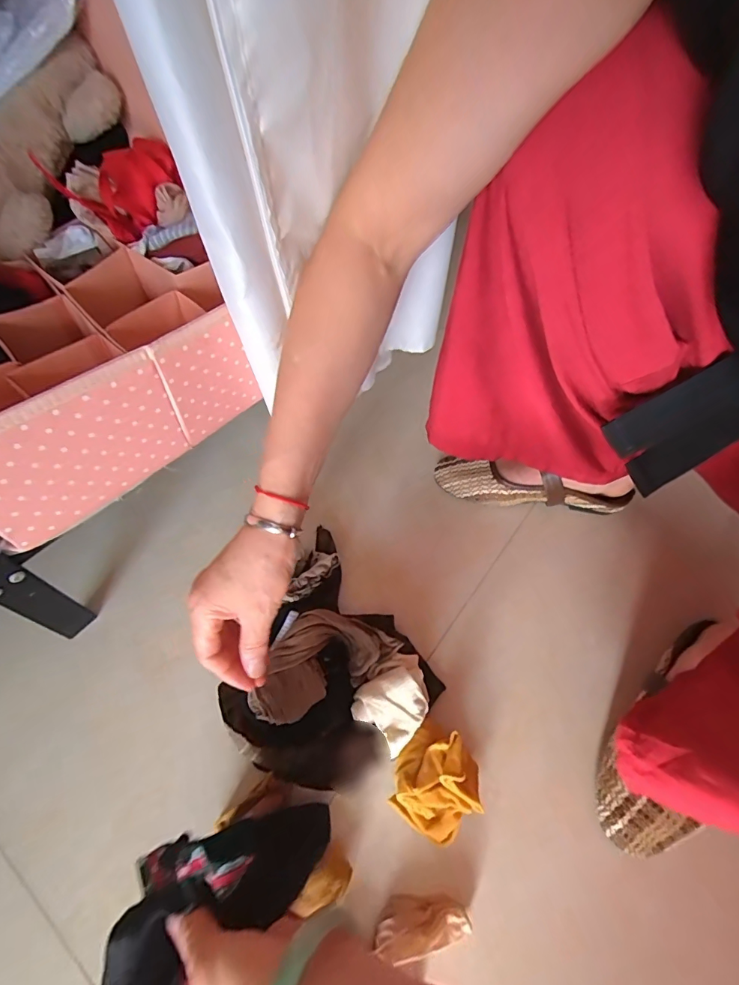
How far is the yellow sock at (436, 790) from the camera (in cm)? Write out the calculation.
Edge pixels: (413, 737), (482, 813)
True span ≈ 8.7 cm
Apparent span = sqrt((482 - 413)^2 + (813 - 737)^2) = 103 px
Focal length ≈ 440 px
Distance = focal length * true span / apparent span = 440 * 8.7 / 103 = 37.2 cm
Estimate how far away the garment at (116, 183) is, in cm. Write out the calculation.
Edge pixels: (30, 159), (174, 159)
True span ≈ 13.0 cm
Apparent span = 174 - 30 = 144 px
Distance = focal length * true span / apparent span = 440 * 13.0 / 144 = 39.7 cm
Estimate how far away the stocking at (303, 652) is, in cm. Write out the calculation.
Edge pixels: (254, 714), (396, 639)
True span ≈ 14.6 cm
Apparent span = sqrt((396 - 254)^2 + (714 - 639)^2) = 161 px
Distance = focal length * true span / apparent span = 440 * 14.6 / 161 = 39.9 cm
